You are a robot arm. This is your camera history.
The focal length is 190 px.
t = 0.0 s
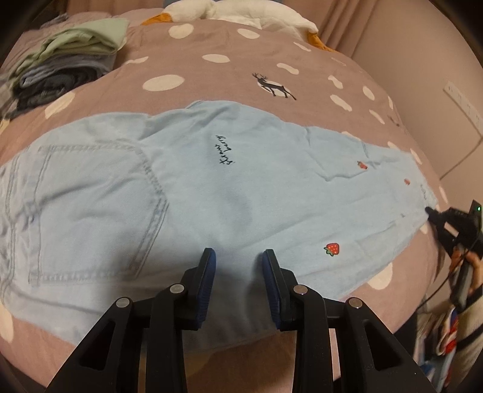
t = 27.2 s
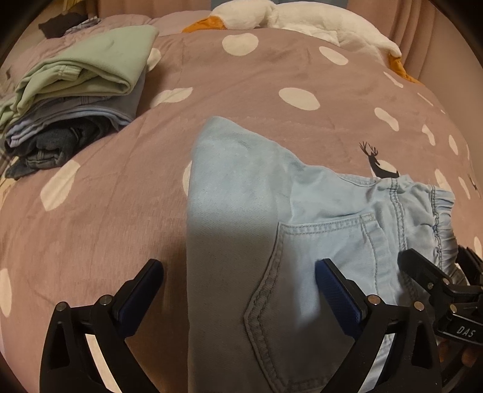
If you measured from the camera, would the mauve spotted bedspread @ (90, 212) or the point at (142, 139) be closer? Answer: The mauve spotted bedspread @ (90, 212), by the look of it.
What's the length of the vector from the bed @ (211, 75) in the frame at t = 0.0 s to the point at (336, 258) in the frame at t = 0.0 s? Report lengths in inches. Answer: That's roughly 13.1 in.
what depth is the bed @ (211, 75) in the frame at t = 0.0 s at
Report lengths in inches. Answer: The camera is 10.5 in from the bed @ (211, 75) in the frame at t = 0.0 s.
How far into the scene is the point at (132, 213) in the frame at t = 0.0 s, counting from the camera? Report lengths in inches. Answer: About 4.4 in from the camera.
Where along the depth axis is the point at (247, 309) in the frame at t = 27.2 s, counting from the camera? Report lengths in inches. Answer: I'd say 2.7 in.
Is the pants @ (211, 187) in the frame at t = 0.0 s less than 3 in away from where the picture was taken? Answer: No.
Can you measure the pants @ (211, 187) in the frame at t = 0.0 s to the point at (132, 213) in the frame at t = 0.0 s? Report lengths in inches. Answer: Looks like 2.4 in.
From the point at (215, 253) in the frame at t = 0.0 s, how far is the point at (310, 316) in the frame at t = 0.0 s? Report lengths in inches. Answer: Somewhere around 2.8 in.
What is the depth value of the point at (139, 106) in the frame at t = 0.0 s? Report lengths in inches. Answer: I'd say 7.2 in.
